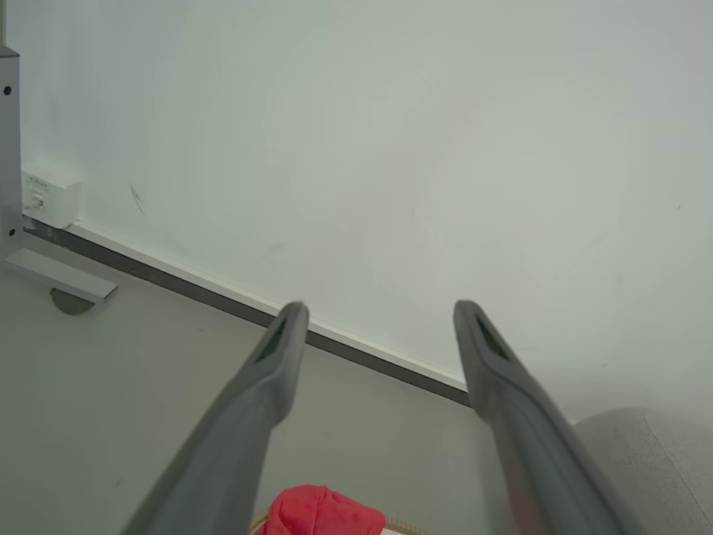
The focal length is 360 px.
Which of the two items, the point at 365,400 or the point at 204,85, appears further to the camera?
the point at 365,400

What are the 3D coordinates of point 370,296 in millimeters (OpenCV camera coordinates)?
(32, 58, 722)

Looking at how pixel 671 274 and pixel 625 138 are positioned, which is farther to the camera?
pixel 671 274

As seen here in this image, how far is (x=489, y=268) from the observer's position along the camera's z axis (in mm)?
669

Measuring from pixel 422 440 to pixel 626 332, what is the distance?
478mm

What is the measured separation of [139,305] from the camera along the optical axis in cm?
69.1

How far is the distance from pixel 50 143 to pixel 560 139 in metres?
0.846

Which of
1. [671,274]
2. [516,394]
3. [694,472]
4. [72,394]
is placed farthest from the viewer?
[671,274]

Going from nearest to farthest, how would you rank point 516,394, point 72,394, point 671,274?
1. point 516,394
2. point 72,394
3. point 671,274

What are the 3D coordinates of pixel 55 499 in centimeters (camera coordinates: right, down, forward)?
(-36.2, 27.9, 41.6)

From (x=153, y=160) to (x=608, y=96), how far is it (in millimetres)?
728

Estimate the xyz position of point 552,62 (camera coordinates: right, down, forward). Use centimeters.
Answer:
(28.0, -29.3, 50.4)

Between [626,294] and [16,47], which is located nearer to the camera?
[16,47]

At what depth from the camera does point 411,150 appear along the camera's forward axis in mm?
583

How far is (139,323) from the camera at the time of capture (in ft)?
2.166

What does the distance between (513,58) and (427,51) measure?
0.123 meters

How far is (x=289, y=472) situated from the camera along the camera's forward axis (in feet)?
1.823

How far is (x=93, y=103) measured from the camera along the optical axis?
0.592 meters

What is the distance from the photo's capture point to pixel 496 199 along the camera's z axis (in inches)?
23.88

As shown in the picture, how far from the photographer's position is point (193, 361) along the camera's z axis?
645mm

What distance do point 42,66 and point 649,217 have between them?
3.355 ft

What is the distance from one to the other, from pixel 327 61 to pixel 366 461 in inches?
25.73

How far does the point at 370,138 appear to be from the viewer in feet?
1.903
